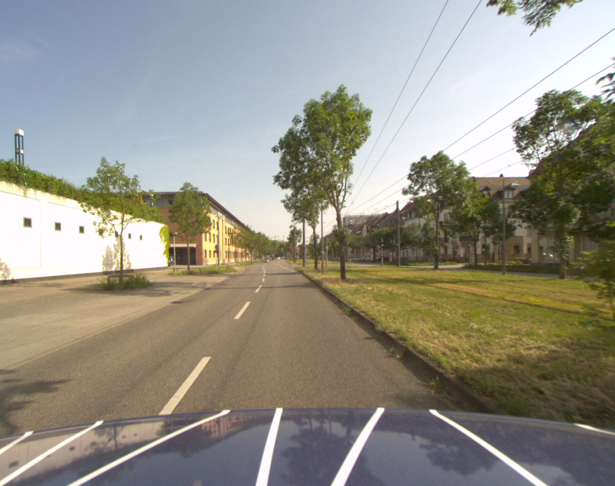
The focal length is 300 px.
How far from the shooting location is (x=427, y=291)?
39.5ft

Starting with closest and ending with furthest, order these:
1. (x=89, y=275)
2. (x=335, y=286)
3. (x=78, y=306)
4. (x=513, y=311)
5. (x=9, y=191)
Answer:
1. (x=513, y=311)
2. (x=78, y=306)
3. (x=335, y=286)
4. (x=9, y=191)
5. (x=89, y=275)

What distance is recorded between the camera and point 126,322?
7.72 m

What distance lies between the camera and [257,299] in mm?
11724

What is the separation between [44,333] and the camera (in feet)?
21.0

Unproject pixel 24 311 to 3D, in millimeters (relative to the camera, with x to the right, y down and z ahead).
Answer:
(-8958, 2155, 8520)

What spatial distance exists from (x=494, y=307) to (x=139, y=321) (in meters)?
9.81

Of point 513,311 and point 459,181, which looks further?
point 459,181

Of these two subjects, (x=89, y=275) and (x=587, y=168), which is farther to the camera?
(x=89, y=275)

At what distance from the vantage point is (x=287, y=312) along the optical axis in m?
8.84

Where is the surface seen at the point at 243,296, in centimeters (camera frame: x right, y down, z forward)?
(-283, 233, 1269)

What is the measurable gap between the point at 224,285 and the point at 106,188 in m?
8.28

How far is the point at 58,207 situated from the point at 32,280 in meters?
5.24

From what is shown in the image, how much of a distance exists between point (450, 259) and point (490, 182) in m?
19.6

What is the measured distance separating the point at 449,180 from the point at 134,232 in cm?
2976

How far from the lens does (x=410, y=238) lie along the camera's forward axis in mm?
59431

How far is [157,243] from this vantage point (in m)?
34.4

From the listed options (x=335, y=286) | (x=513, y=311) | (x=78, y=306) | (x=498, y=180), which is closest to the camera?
(x=513, y=311)

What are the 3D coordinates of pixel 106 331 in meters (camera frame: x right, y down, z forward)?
(-4.90, 2.15, 6.72)

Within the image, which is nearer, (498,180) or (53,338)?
(53,338)

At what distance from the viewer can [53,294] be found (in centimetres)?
1224

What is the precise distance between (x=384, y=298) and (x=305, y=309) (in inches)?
106

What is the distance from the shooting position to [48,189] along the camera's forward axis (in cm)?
1844
